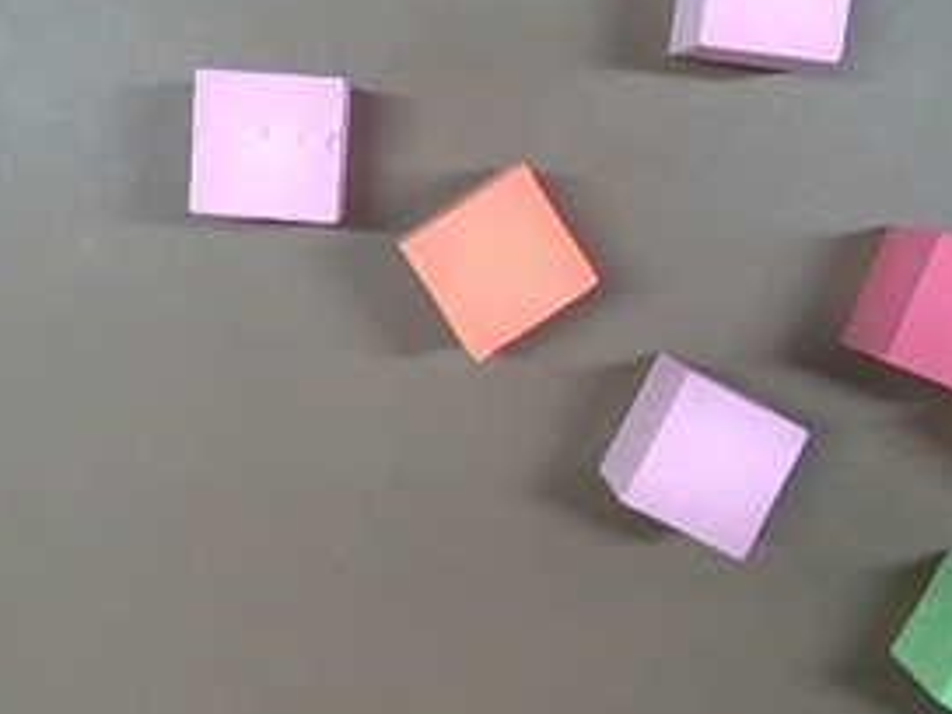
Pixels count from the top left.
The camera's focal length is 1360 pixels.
If the arm slides the pink block seen at [698, 460] to the left in the image, does that move it away from or toward the orange block seen at [498, 260]?
=> toward
When passing the pink block seen at [698, 460] over to the orange block seen at [498, 260], does the object travel rightward in the photo?
=> no
